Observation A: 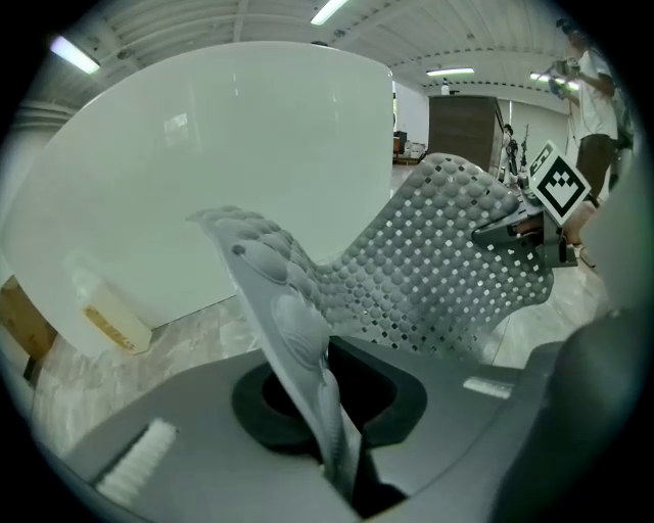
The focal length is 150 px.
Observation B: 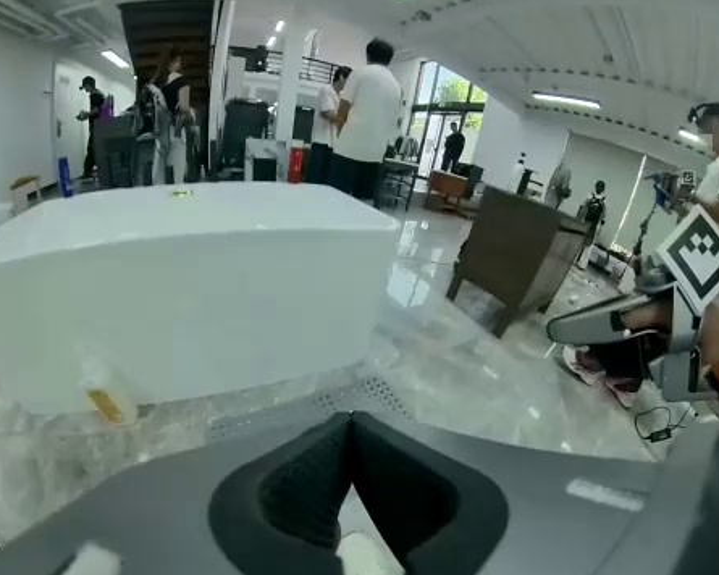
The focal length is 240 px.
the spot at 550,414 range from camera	83.0 centimetres.
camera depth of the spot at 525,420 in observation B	79.4 centimetres.
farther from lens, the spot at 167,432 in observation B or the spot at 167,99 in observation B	The spot at 167,99 in observation B.
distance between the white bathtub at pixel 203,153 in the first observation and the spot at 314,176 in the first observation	22.8 centimetres.
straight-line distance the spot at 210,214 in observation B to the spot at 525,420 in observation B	129.8 centimetres.
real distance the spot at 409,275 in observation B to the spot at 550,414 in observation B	121.2 centimetres.
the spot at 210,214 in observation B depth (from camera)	55.8 centimetres.
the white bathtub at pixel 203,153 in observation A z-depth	19.5 centimetres.
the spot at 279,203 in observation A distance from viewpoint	31.9 centimetres.
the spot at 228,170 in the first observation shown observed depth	23.3 centimetres.
